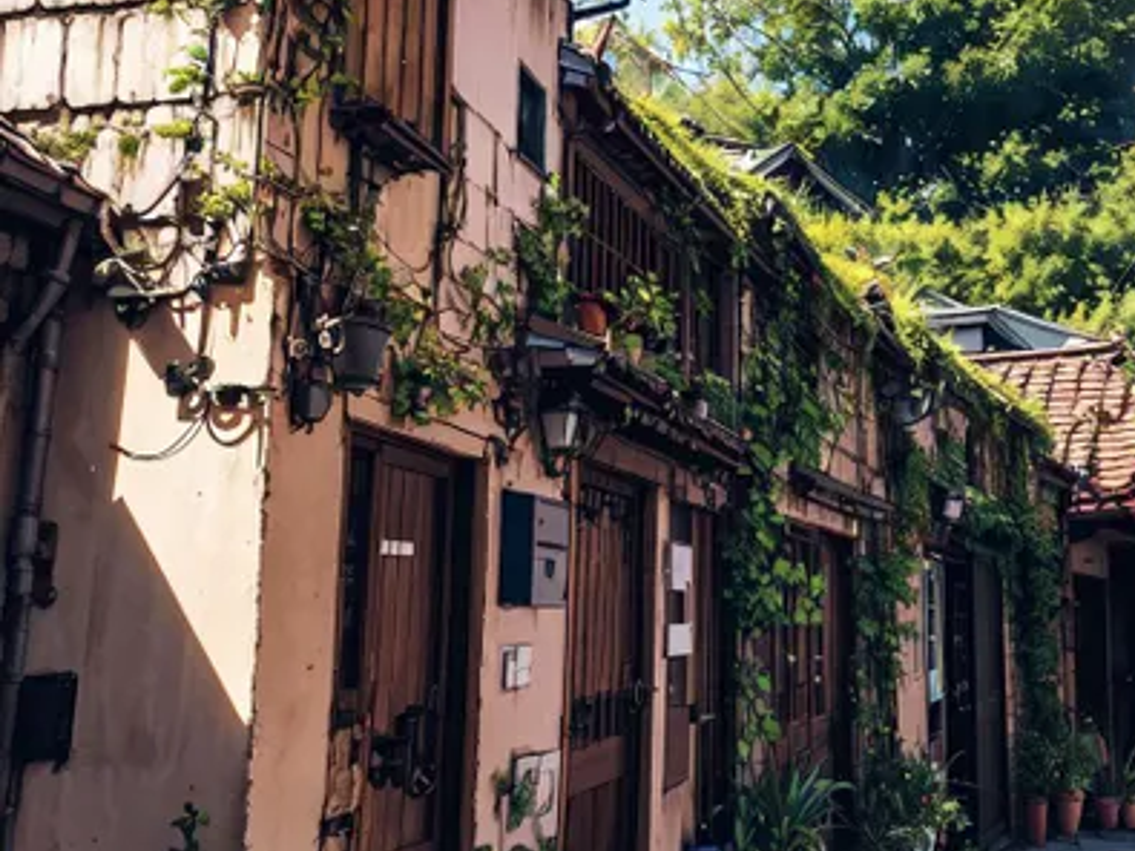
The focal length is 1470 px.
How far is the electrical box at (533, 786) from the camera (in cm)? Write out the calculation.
Opposite edges: (538, 752), (538, 822)
Actual span ~ 30.1 cm
Apparent span = 822 - 752 = 70 px
Depth = focal length * actual span / apparent span = 1470 * 30.1 / 70 = 632.1 cm
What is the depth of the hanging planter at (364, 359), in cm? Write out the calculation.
Opposite edges: (370, 315), (353, 393)
Actual span ~ 25.5 cm
Apparent span = sqrt((370 - 353)**2 + (393 - 315)**2) = 80 px
Depth = focal length * actual span / apparent span = 1470 * 25.5 / 80 = 468.6 cm
